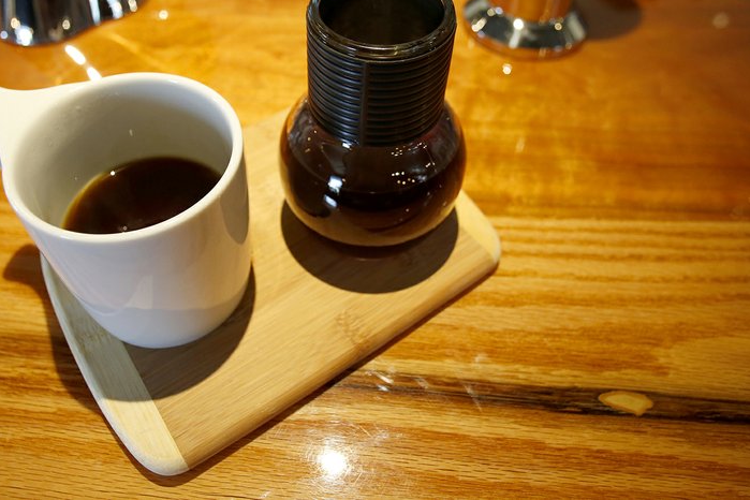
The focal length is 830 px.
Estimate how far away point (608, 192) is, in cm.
37.8
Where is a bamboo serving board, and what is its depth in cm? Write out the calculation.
Location: (270, 324)
Edges: (103, 411), (483, 218)
Size in the image = √((483 - 103)² + (411 - 218)²) = 426 px
Actual size ≈ 15.9 cm
Depth = focal length × actual size / size in the image = 830 × 15.9 / 426 = 31.0 cm
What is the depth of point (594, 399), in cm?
30.5
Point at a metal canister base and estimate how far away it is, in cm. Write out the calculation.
Location: (521, 30)
Edges: (466, 18), (581, 42)
Size in the image = √((581 - 466)² + (42 - 18)²) = 117 px
Actual size ≈ 6.5 cm
Depth = focal length × actual size / size in the image = 830 × 6.5 / 117 = 46.1 cm
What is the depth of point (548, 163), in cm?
39.1
